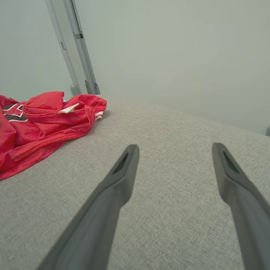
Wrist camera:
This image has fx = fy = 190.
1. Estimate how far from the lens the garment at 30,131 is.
0.348 m
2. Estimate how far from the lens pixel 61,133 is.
0.340 m
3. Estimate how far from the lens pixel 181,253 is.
0.156 m
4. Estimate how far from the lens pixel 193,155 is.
0.259 m
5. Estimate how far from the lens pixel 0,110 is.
0.375 m
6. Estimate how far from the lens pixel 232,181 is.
0.076 m
